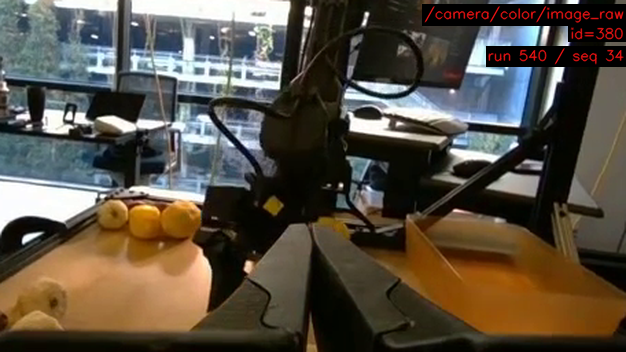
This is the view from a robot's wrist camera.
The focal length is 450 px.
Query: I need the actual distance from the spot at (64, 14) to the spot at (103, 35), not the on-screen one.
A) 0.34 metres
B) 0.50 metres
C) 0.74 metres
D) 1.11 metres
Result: A)
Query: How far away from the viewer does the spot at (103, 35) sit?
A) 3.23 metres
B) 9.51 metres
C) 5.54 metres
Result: A)
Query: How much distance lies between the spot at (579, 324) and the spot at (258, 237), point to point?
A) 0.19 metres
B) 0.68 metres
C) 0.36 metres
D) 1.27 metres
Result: C)
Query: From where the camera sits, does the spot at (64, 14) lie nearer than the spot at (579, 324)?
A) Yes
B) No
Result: B)
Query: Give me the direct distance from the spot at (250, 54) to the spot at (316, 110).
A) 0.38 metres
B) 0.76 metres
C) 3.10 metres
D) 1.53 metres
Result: C)
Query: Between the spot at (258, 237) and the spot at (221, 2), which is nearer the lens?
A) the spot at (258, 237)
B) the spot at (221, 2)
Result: A)
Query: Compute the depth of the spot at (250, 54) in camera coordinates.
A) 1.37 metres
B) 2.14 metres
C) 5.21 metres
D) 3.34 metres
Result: D)
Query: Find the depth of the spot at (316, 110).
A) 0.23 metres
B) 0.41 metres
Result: B)
